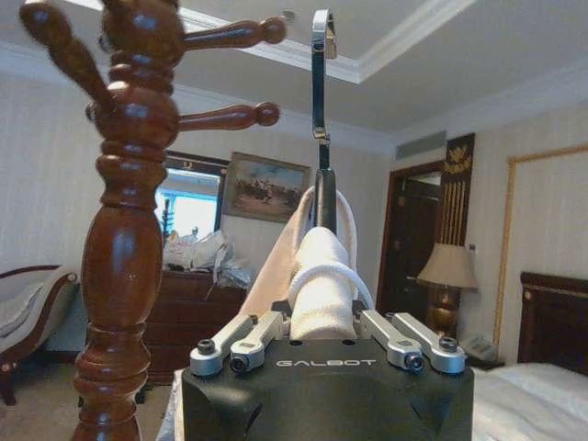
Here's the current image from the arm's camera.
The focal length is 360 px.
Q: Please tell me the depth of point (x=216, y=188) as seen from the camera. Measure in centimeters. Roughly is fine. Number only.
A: 340
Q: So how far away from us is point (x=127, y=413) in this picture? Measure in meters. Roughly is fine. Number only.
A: 0.40
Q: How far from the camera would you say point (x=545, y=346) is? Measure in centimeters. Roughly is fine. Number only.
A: 218
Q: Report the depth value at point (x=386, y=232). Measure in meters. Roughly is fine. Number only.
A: 3.99
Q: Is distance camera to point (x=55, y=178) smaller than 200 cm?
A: no
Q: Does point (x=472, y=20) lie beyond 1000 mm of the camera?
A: yes
